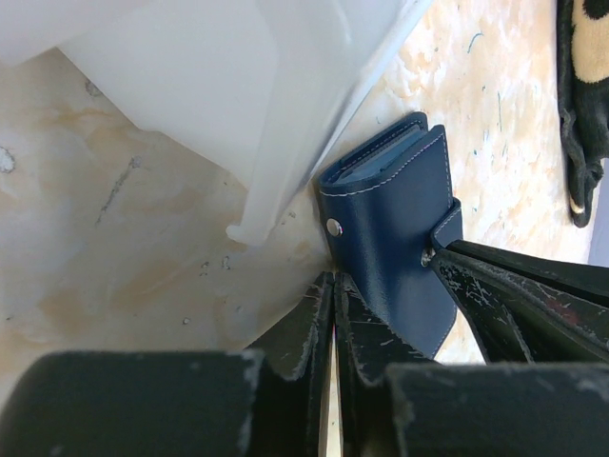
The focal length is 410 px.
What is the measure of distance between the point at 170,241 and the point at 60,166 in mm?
31

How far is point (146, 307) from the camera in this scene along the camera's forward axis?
107 mm

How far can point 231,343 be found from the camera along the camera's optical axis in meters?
0.128

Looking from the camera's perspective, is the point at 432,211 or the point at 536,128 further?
the point at 536,128

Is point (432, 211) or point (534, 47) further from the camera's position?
point (534, 47)

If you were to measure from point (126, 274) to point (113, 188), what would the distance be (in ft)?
0.068

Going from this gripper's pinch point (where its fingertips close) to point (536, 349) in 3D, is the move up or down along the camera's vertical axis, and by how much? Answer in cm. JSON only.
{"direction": "down", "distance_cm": 2.0}

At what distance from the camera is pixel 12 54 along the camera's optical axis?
0.260ft

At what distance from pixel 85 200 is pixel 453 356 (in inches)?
8.96

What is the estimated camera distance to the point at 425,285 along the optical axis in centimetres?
17.2

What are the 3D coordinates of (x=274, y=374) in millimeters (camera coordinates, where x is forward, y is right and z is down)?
(37, -3, 13)

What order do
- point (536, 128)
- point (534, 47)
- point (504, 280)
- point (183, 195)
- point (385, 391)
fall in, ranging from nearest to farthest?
point (385, 391), point (183, 195), point (504, 280), point (534, 47), point (536, 128)

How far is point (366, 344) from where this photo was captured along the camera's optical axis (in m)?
0.083

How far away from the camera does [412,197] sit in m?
0.152

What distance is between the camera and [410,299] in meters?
0.164

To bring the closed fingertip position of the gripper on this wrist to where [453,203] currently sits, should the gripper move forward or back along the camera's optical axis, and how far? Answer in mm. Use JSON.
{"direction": "forward", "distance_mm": 35}

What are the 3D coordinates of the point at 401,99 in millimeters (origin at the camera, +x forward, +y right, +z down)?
(170, 41, -54)

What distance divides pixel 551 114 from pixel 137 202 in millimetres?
335

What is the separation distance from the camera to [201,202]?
0.113m

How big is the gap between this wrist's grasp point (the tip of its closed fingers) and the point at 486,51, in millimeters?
162

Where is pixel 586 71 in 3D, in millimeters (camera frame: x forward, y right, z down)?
(295, 213, -119)

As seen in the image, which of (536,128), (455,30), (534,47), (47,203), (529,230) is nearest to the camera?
(47,203)

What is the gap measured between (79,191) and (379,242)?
0.090 meters

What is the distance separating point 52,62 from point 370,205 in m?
0.091

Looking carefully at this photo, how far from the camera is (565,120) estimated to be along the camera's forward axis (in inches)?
13.08

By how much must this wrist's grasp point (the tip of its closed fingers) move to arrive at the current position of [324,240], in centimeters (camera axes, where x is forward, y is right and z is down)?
(0.1, -0.3, -1.5)
